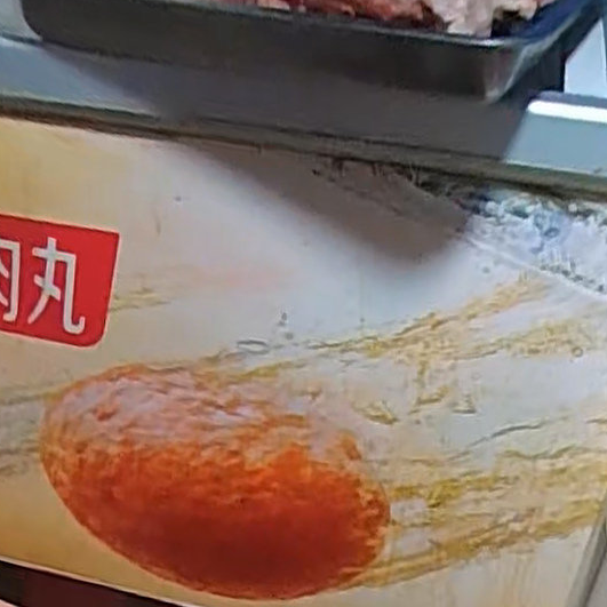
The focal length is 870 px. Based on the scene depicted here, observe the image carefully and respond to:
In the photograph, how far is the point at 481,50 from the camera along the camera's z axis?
0.532m

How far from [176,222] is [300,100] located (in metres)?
0.168

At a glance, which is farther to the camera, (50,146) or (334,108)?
(50,146)

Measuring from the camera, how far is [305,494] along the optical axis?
0.828 m

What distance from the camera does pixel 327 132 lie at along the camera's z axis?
64.6 centimetres

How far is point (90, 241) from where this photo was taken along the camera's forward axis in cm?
76.4

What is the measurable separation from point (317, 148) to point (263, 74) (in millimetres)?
76

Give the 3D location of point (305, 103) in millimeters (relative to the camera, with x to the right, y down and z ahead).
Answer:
(1, -141, 627)

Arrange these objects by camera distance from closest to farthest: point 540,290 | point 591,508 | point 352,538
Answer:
1. point 540,290
2. point 591,508
3. point 352,538

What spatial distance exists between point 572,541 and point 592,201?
319 millimetres

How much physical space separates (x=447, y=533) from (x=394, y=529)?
49 millimetres

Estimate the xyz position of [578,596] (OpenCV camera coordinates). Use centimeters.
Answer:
(25.6, 27.2, 80.7)

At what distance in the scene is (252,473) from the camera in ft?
2.729

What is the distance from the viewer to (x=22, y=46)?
70.0 centimetres

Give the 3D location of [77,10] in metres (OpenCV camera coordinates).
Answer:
(-0.170, -0.219, 0.664)

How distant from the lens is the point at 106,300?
2.598 ft

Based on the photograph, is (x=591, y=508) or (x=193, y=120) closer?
(x=193, y=120)

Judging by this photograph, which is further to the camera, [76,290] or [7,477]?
[7,477]

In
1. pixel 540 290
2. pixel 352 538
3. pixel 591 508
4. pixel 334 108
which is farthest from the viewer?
pixel 352 538

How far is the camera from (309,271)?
730mm

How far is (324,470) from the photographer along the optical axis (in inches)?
31.88

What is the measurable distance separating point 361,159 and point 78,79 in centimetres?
23.4

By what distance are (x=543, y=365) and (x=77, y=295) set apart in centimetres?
41.2
